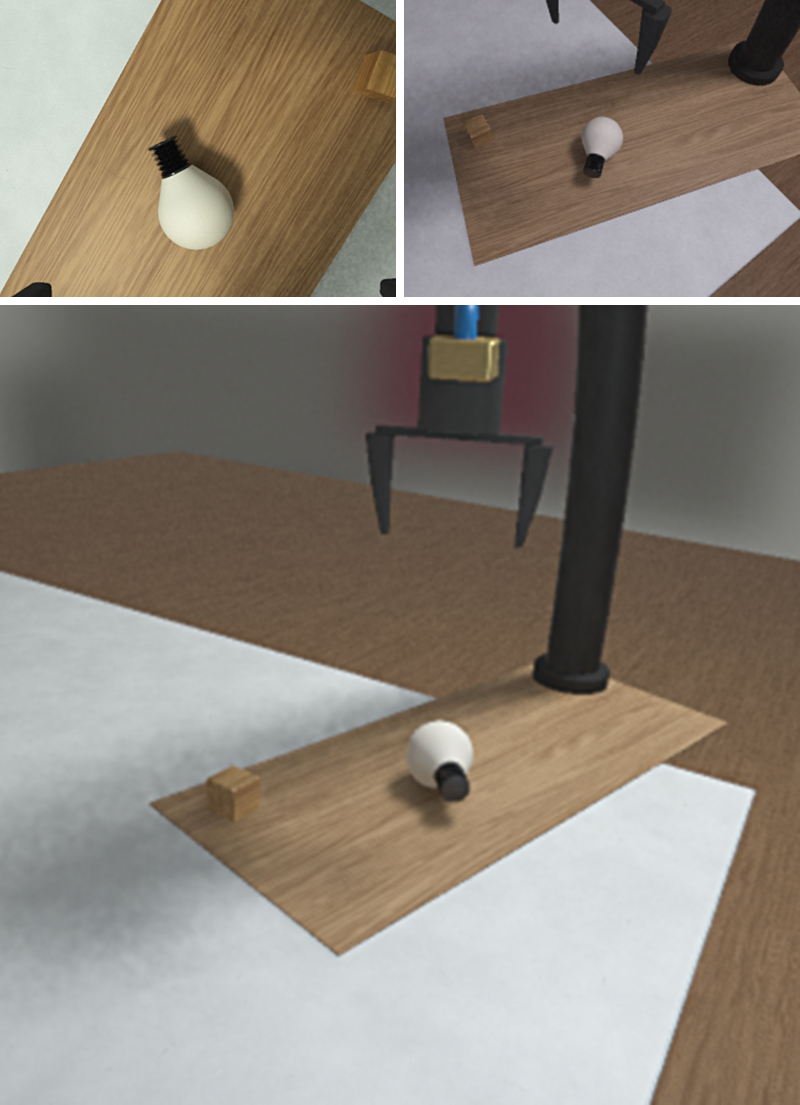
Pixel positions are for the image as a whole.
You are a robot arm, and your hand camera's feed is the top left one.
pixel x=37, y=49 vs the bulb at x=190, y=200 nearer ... bulb at x=190, y=200
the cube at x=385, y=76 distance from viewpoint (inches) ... 12.1
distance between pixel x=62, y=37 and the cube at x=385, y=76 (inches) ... 10.2
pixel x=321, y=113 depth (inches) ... 13.3
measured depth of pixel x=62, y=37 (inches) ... 13.1
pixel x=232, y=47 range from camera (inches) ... 13.1
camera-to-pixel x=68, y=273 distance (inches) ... 13.6
